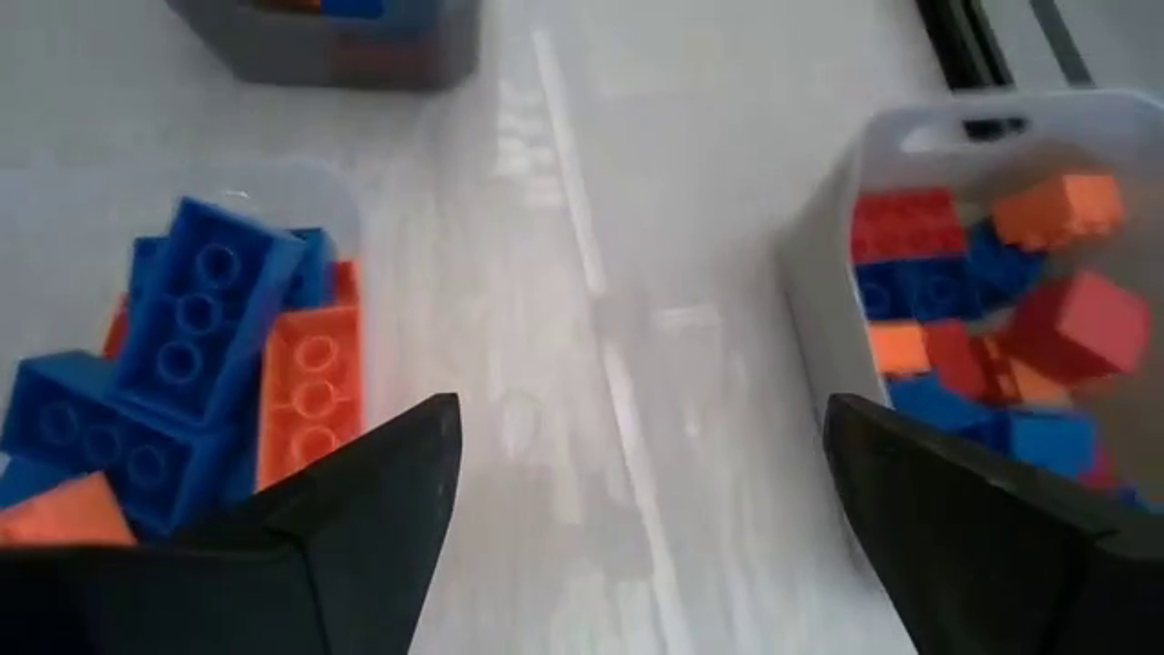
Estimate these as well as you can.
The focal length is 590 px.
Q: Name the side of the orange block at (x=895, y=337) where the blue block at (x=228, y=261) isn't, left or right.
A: Right.
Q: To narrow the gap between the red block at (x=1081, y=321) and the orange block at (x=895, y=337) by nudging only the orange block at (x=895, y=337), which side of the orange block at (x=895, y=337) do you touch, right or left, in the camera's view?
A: Left.
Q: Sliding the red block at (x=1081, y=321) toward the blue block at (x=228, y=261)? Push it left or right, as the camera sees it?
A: Left.
